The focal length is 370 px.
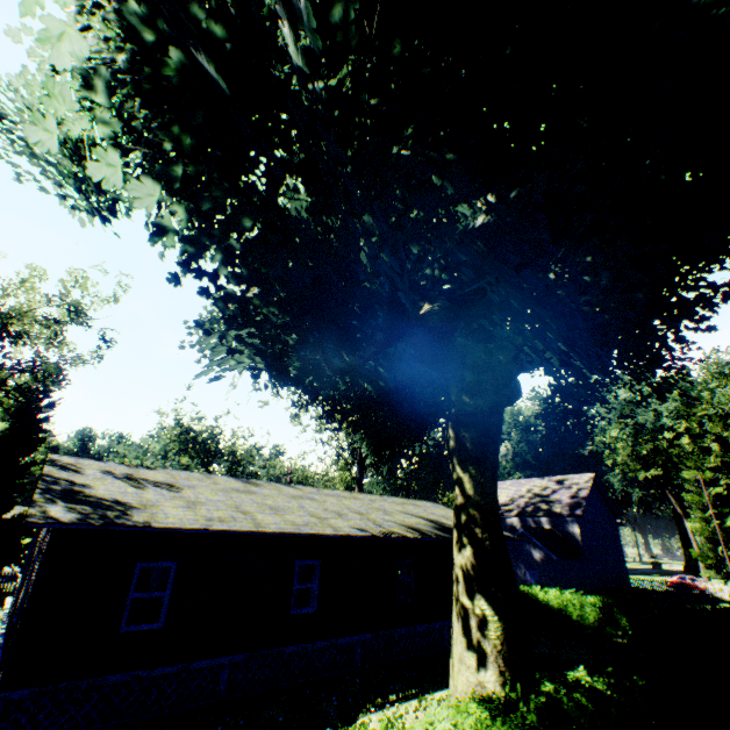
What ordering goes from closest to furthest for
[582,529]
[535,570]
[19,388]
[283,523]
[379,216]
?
1. [379,216]
2. [283,523]
3. [19,388]
4. [535,570]
5. [582,529]

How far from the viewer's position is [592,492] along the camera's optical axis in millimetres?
39294

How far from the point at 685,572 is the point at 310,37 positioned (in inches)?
3572

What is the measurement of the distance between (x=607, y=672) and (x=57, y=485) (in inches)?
593

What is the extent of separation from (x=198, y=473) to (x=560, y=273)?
16079 mm

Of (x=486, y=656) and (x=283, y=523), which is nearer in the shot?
(x=486, y=656)

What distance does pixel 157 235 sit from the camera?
20.3 ft

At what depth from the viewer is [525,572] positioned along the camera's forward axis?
107 ft

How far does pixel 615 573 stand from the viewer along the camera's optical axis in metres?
37.1

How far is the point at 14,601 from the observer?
45.4 feet

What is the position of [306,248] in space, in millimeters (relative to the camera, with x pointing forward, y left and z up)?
(5858, 925, 1845)

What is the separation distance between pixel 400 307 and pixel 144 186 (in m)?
4.79

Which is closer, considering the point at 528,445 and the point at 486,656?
the point at 486,656

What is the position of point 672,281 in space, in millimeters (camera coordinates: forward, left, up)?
(11054, -9136, 2479)

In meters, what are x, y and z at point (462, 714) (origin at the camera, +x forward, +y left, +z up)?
(6.51, -1.70, -6.10)

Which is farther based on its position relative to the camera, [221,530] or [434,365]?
[434,365]

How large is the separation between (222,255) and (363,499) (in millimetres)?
16686

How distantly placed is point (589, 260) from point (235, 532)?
36.8 ft

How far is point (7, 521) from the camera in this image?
82.3ft

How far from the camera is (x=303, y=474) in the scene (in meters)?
79.8

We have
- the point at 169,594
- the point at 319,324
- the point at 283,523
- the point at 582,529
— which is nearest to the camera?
the point at 319,324

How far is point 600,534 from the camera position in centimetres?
3752

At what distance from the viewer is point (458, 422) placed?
11494mm
